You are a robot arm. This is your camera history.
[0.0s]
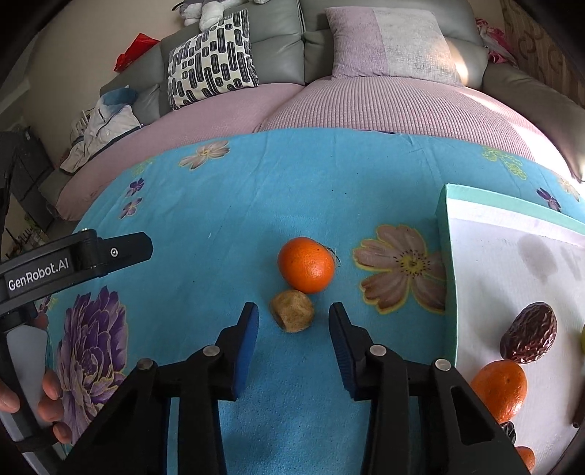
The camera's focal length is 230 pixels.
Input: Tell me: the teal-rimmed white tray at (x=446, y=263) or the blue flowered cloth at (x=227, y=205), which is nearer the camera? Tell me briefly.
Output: the teal-rimmed white tray
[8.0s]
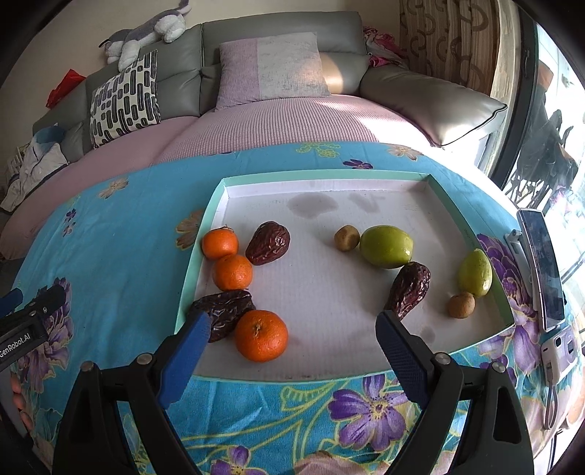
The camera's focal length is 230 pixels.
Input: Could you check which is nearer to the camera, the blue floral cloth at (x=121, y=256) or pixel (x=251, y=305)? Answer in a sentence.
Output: Pixel (x=251, y=305) is closer to the camera.
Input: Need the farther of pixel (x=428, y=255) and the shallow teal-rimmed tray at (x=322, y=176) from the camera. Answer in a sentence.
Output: It's the shallow teal-rimmed tray at (x=322, y=176).
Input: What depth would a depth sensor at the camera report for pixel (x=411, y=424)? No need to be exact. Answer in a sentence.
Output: The depth is 0.11 m.
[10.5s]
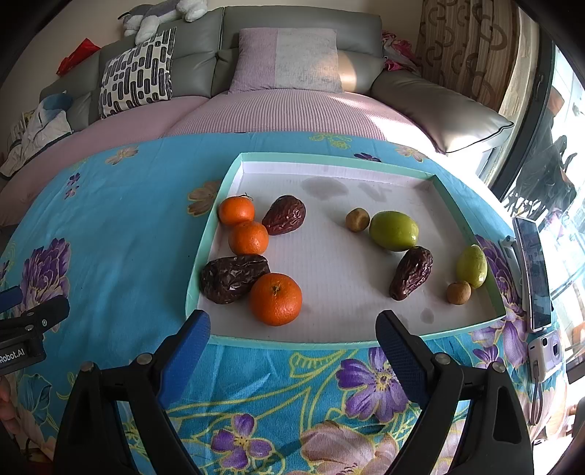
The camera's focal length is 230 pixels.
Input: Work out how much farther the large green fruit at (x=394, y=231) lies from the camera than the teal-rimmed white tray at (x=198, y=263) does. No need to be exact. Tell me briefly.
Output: Something like 0.03 m.
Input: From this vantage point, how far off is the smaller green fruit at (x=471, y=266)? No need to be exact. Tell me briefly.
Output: Close to 0.17 m.
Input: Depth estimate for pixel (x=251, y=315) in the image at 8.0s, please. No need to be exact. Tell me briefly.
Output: Looks like 0.15 m.
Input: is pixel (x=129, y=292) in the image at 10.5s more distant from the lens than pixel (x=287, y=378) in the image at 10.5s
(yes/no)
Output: yes
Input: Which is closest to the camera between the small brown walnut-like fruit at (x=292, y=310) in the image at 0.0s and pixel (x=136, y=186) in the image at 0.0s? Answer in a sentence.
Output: The small brown walnut-like fruit at (x=292, y=310) in the image at 0.0s is nearer the lens.
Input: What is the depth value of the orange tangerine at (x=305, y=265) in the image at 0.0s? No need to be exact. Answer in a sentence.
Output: That's 0.12 m.
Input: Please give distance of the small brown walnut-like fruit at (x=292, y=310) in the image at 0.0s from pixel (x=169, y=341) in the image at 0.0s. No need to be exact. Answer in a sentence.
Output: They're about 0.10 m apart.
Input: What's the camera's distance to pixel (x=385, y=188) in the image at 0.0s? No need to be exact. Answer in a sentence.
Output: It's roughly 0.18 m from the lens.
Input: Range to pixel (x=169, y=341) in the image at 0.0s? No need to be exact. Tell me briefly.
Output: About 0.13 m from the camera.
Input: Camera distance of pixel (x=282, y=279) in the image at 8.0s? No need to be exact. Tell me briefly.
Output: Roughly 0.20 m.
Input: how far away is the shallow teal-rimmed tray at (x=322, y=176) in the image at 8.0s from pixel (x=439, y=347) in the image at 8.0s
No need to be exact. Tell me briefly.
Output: Close to 0.23 m.
